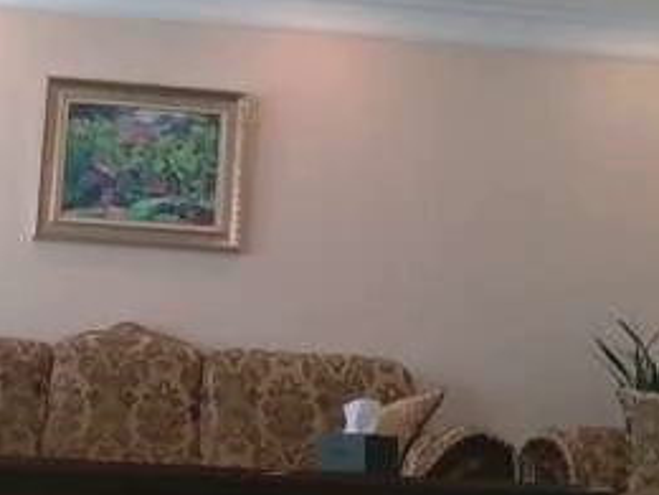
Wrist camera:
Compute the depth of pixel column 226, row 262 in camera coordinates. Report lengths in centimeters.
Close to 382.8 cm.
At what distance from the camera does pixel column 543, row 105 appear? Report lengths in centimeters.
Looks like 427.7 cm.
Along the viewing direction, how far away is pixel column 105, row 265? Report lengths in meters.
Estimated at 3.722 m.
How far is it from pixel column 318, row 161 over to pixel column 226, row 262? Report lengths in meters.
The distance is about 0.556 m.
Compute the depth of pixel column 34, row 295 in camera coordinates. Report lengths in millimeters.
It's about 3636 mm away.
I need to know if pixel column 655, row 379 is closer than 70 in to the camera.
no
